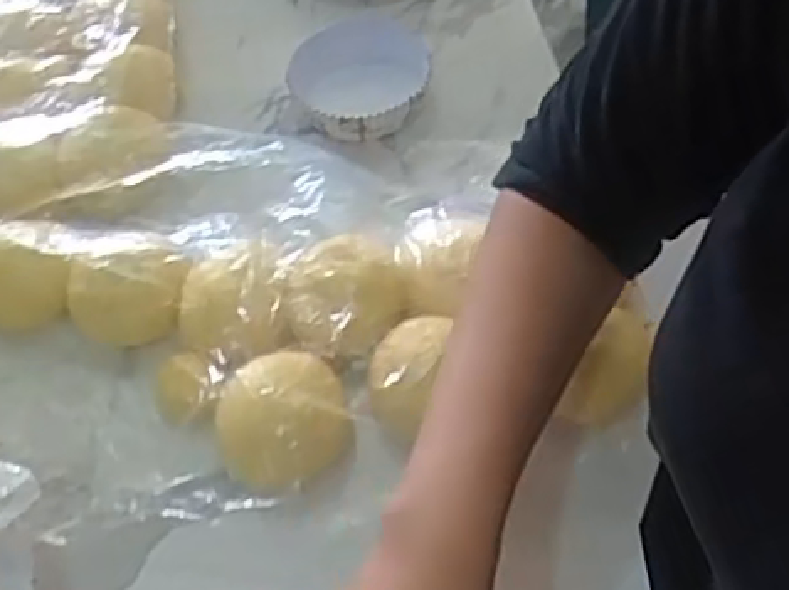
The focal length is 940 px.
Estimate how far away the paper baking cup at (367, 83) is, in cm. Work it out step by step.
Opposite edges: (285, 73), (431, 73)
Physical size ≈ 10.8 cm
Size in the image = 431 - 285 = 146 px
Distance from the camera = focal length * physical size / size in the image = 940 * 10.8 / 146 = 69.5 cm
